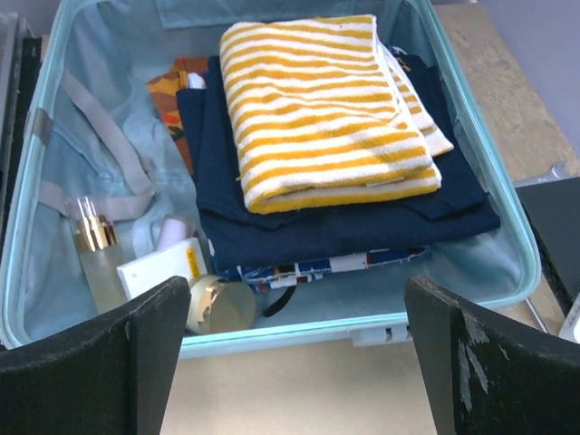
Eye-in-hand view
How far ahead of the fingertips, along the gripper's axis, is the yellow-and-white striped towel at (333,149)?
approximately 185 mm
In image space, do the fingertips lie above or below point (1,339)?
above
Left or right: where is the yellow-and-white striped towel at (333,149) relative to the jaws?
right
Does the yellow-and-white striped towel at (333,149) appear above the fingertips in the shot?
yes
